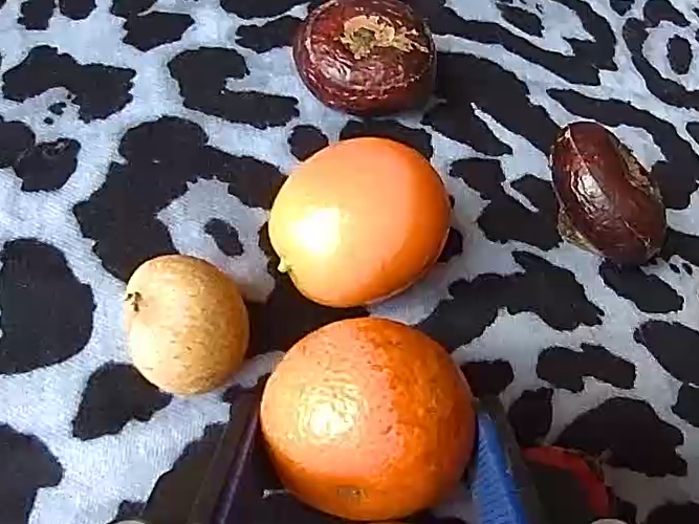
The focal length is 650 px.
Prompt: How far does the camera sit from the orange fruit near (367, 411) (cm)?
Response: 10.3 centimeters.

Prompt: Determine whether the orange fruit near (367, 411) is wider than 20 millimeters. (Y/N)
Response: Y.

